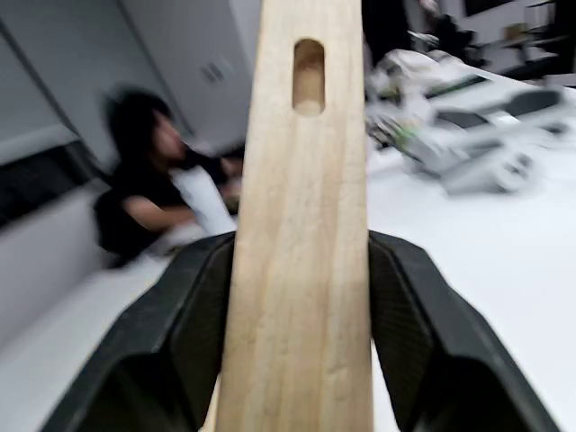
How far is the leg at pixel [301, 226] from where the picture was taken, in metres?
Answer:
0.080 m
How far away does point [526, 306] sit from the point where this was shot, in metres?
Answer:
0.256 m
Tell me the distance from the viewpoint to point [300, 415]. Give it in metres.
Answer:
0.069 m
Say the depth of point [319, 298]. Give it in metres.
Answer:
0.075 m
